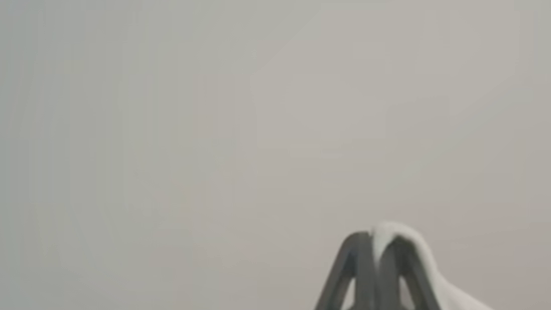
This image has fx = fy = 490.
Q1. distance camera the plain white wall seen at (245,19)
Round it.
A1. 32cm

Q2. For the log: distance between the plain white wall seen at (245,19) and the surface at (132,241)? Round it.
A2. 15cm

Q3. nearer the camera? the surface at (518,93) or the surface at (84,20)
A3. the surface at (84,20)

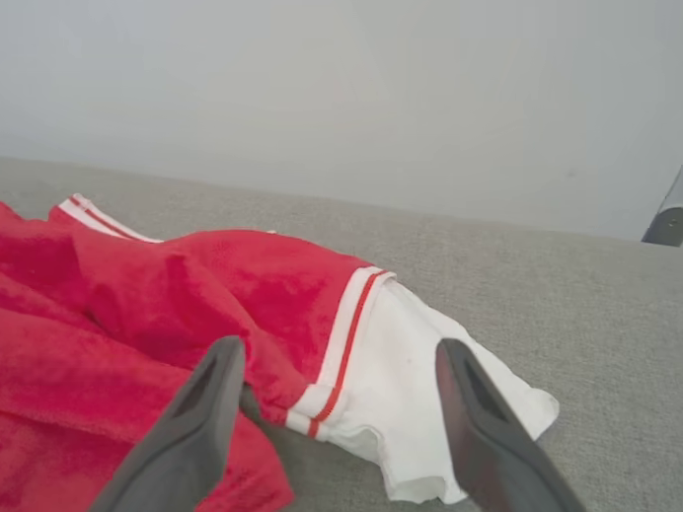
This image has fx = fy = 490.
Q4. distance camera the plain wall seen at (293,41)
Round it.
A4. 50cm

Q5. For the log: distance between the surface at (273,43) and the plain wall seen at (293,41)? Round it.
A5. 2cm

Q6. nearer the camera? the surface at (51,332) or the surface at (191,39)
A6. the surface at (51,332)

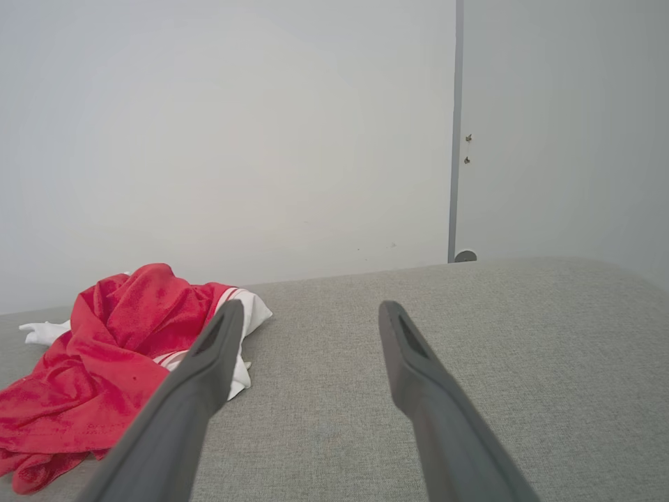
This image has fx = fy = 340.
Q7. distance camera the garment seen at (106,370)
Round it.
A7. 25cm

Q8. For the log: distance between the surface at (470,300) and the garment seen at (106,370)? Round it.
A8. 35cm

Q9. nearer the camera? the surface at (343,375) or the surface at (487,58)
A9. the surface at (343,375)

